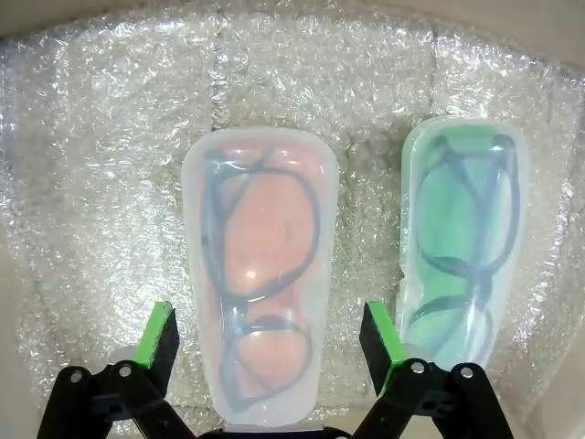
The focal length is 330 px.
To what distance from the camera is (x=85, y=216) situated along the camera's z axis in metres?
0.145

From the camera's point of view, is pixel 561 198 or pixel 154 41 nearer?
pixel 154 41

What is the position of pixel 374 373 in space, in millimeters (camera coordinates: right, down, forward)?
(30, 55, 112)

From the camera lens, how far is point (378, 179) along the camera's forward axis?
147mm

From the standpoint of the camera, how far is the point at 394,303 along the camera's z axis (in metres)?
0.172

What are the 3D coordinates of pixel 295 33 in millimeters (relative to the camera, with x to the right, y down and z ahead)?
(1, -78, 119)

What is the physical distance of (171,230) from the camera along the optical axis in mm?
151

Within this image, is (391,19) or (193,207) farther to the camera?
(193,207)

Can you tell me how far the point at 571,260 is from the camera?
15.5 centimetres

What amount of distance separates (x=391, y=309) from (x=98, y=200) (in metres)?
0.164

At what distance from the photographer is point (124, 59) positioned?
118 mm

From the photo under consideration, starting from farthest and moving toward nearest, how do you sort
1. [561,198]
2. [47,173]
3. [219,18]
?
[561,198]
[47,173]
[219,18]

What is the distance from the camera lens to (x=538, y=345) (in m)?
0.171

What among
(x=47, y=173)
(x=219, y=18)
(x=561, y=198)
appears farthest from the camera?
(x=561, y=198)

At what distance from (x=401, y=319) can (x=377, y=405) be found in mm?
87

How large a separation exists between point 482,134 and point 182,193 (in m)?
0.137

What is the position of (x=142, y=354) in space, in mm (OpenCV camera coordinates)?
(-50, 43, 96)

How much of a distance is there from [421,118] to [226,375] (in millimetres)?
172

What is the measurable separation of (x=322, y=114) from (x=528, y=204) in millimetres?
128

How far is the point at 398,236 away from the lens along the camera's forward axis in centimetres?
15.7

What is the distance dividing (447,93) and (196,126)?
0.113 meters

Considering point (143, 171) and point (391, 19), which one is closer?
point (391, 19)

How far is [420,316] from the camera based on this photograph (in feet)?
0.507
